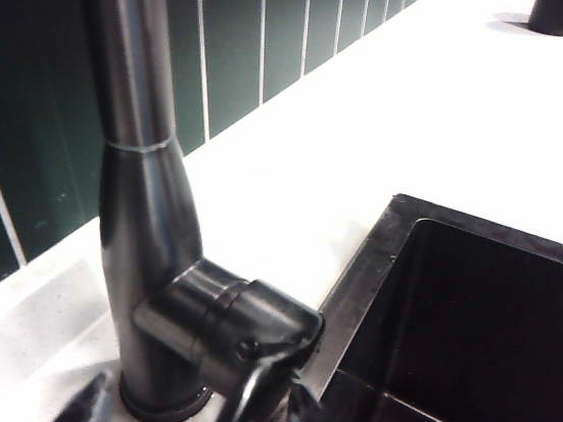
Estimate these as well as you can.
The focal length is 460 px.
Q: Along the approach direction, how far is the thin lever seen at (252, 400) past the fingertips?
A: Roughly 33 millimeters.
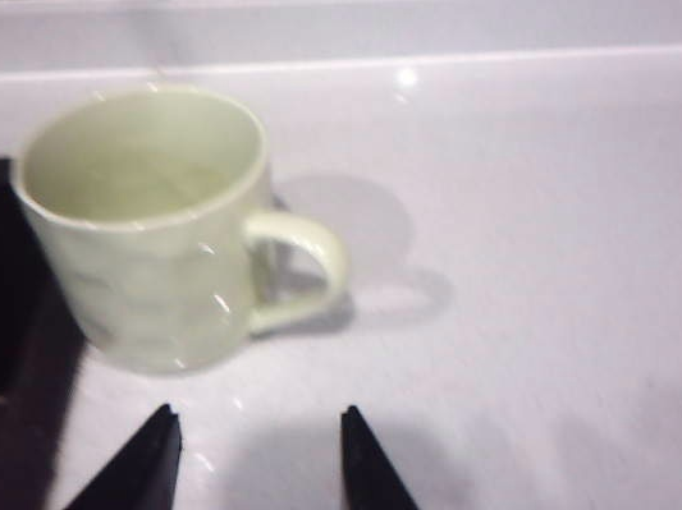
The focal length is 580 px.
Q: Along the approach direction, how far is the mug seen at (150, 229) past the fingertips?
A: Roughly 86 millimeters.
